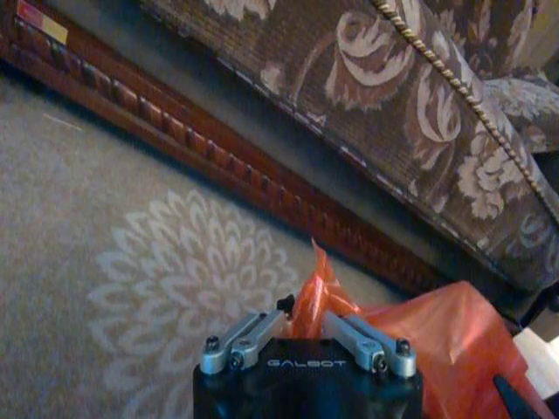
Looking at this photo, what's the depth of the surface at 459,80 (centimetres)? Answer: About 47.8cm.
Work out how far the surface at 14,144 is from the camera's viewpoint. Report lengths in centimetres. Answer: I'd say 42.5cm.
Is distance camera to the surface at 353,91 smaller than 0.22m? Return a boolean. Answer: False
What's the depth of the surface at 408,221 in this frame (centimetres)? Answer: About 72.2cm from the camera.
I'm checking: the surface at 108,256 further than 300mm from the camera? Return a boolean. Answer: True
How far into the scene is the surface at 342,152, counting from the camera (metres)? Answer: The camera is 0.494m from the surface at 342,152.
